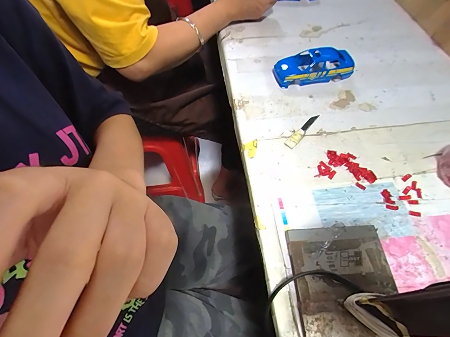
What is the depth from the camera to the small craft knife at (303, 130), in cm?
36.1
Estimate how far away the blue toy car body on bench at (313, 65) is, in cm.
41.5
